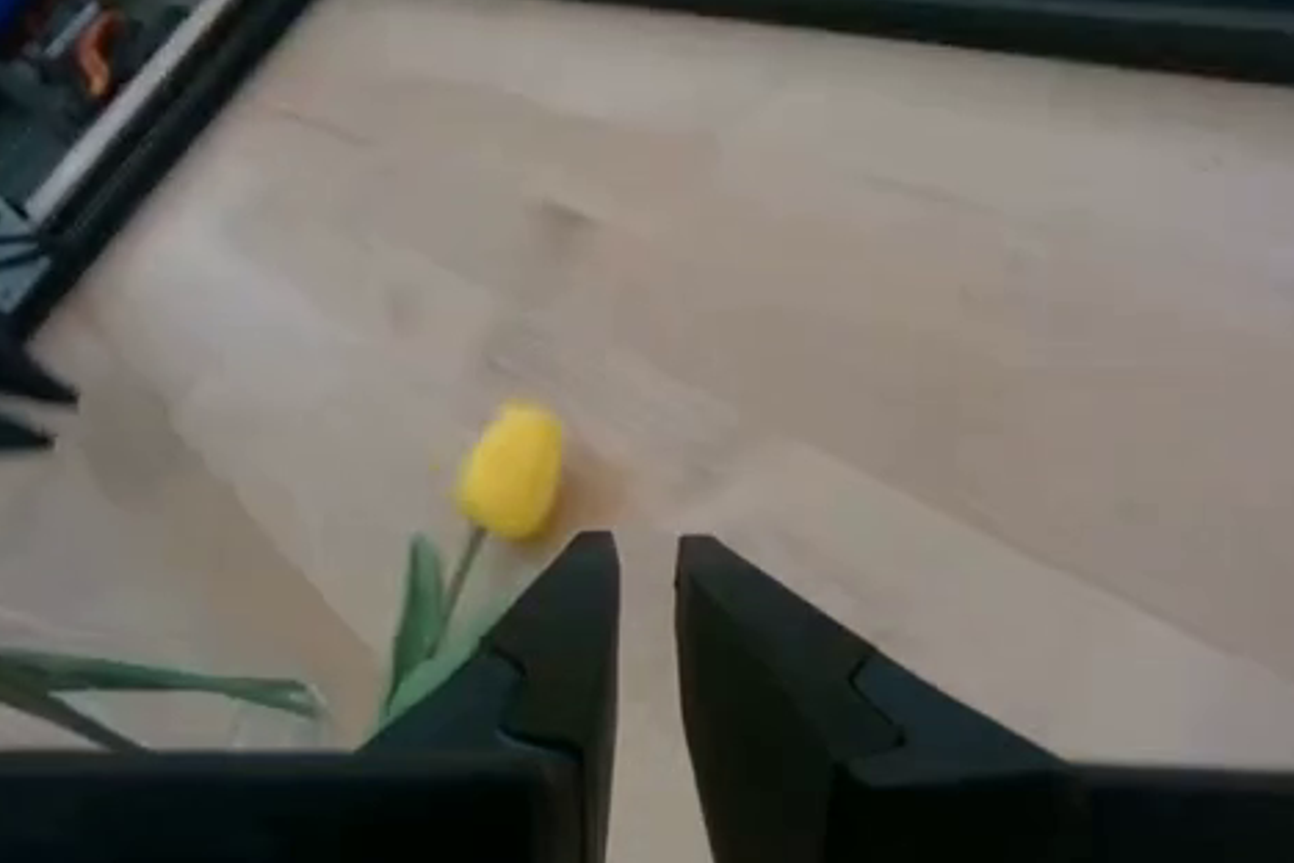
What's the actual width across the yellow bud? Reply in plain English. It measures about 3.0 centimetres.
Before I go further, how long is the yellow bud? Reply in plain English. It's 4.4 centimetres long.
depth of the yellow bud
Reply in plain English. The camera is 29.4 centimetres from the yellow bud.
